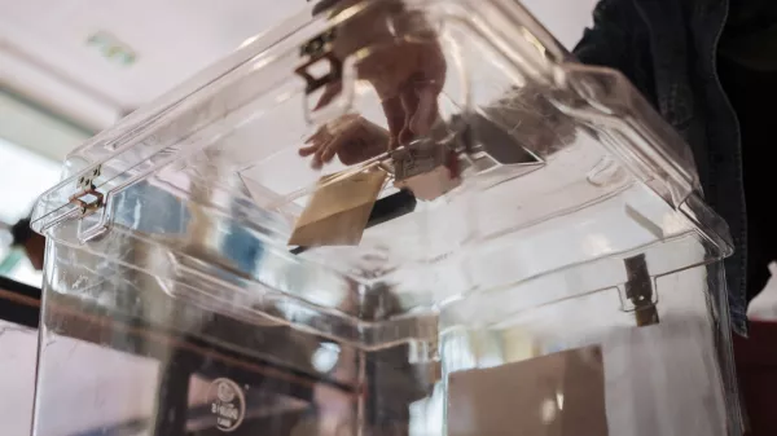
the metal latch at x=640, y=291 width, estimated: 2.2 cm
max dimension of the metal latch at x=640, y=291: 5.9 cm
more remote of the metal clasp at x=319, y=56 and the metal latch at x=640, y=291: The metal latch
